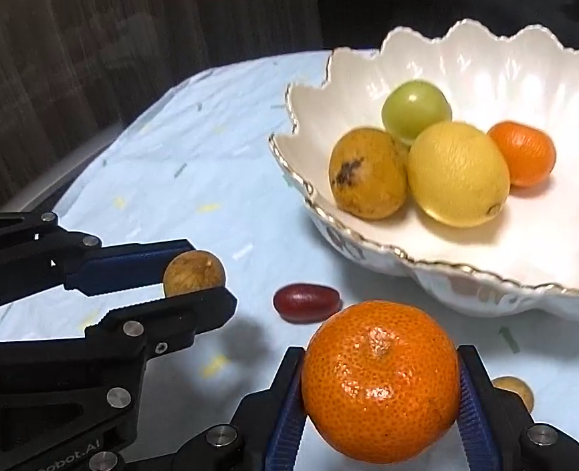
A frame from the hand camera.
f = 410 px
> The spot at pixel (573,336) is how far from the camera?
15.7 cm.
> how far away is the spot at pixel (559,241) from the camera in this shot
19.2 cm.
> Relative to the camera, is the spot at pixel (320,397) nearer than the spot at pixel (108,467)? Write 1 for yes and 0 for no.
0
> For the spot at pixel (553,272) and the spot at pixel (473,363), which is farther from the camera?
The spot at pixel (553,272).
